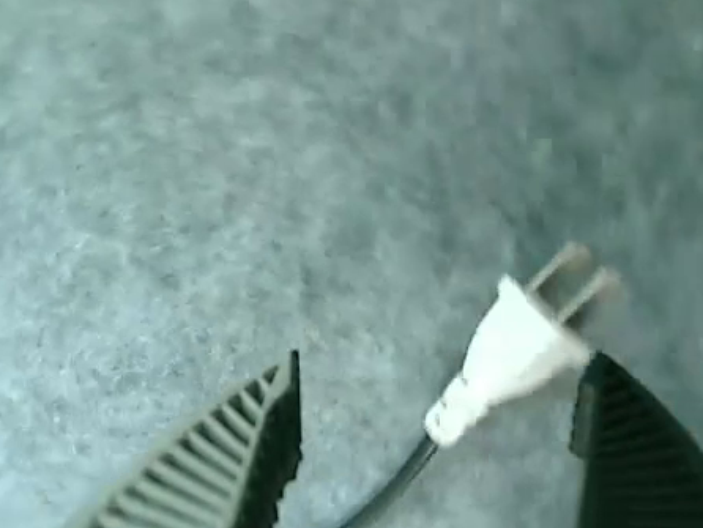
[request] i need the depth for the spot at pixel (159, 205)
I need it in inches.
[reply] 6.7 in.
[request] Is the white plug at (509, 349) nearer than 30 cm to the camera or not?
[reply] Yes.
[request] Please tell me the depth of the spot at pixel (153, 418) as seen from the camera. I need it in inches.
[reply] 7.1 in, roughly.
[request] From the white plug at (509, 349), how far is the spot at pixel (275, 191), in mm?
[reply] Around 64 mm, point to point.
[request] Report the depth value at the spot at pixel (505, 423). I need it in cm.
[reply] The depth is 17.0 cm.
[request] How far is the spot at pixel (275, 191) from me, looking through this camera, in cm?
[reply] 16.5 cm or so.
